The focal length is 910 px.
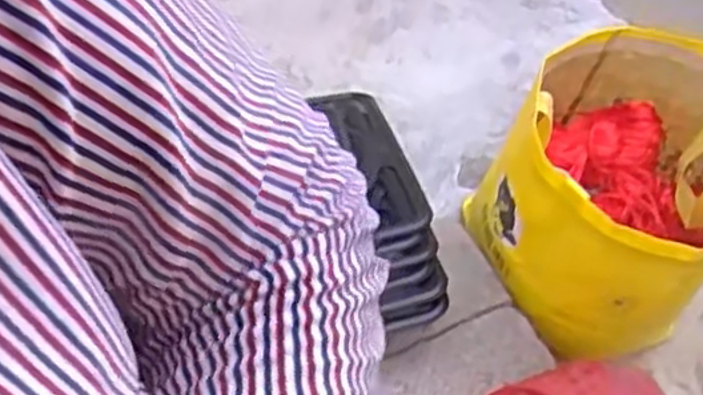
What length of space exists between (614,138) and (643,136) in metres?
0.04

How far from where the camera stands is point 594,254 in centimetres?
77.0

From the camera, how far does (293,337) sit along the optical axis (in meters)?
0.28

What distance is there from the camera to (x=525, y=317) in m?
0.89

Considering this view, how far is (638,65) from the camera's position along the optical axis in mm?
904

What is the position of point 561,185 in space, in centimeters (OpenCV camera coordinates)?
(18.0, -1.0, 77.2)

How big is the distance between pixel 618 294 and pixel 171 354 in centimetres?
60.1

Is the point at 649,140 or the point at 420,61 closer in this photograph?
the point at 649,140

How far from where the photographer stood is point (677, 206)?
3.001 feet

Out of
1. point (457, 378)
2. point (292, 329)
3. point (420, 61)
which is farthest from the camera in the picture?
point (420, 61)

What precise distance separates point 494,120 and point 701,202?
314 mm

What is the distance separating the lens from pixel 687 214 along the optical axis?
0.90m

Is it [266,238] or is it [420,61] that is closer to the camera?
[266,238]

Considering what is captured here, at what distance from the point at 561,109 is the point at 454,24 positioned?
1.341 ft

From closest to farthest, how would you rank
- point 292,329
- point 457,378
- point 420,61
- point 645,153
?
point 292,329, point 457,378, point 645,153, point 420,61

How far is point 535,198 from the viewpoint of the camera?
0.81m

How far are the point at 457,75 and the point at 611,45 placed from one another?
1.014 ft

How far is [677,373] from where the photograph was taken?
0.97 meters

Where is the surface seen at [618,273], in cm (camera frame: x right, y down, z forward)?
(23.0, 6.5, 77.8)

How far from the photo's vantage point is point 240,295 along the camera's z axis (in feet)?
0.92

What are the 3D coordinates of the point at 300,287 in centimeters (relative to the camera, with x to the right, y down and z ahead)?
(-1.6, 2.8, 28.3)

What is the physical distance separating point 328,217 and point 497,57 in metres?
0.99

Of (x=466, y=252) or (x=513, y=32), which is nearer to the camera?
(x=466, y=252)
